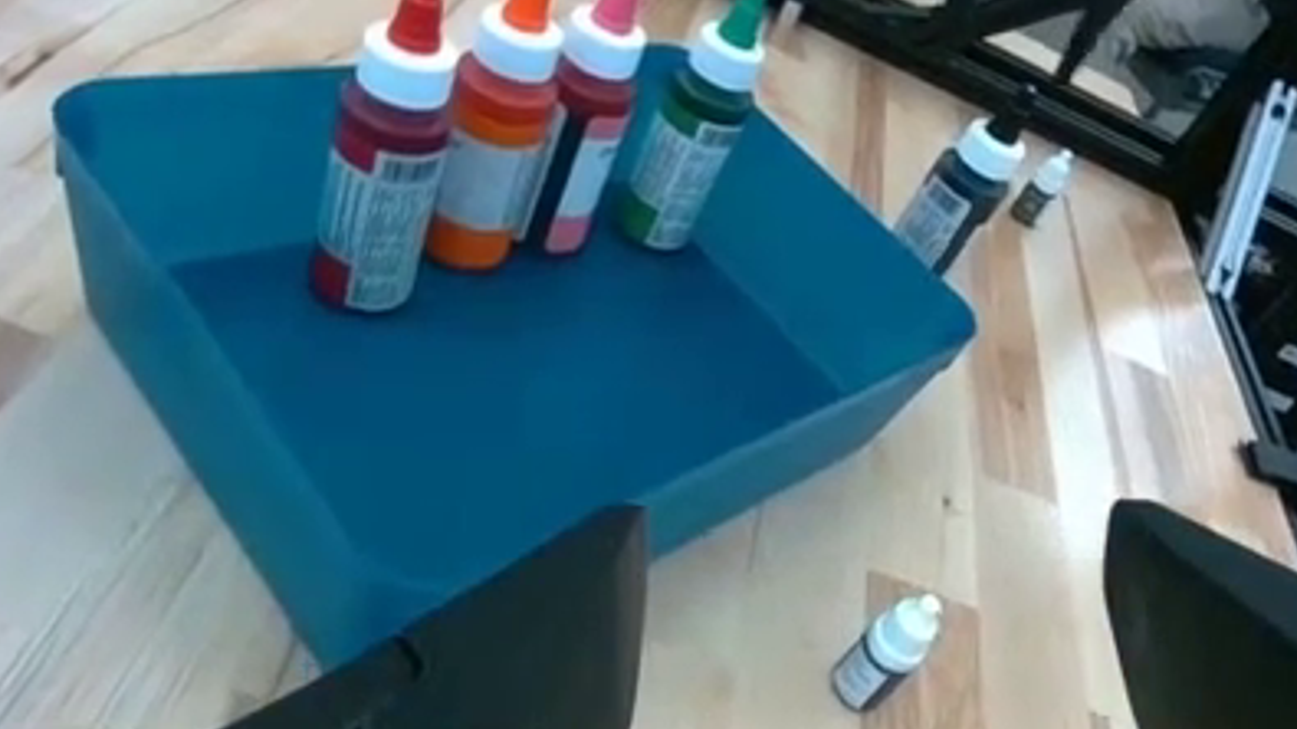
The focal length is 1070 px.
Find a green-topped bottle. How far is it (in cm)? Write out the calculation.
Position in the image: (704, 103)
Edges: (663, 94), (740, 131)
Apparent size = √((740 − 663)² + (131 − 94)²) = 85 px
True size ≈ 3.4 cm
Distance from the camera = focal length × true size / apparent size = 1070 × 3.4 / 85 = 42.8 cm
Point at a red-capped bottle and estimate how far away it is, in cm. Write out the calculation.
Position in the image: (382, 152)
Edges: (336, 126), (445, 147)
Apparent size = √((445 − 336)² + (147 − 126)²) = 111 px
True size ≈ 3.2 cm
Distance from the camera = focal length × true size / apparent size = 1070 × 3.2 / 111 = 30.8 cm
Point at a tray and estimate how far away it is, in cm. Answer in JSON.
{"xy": [625, 375], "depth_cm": 40.3}
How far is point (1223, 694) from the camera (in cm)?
8.1
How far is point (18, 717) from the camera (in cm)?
23.9
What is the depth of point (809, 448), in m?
0.356
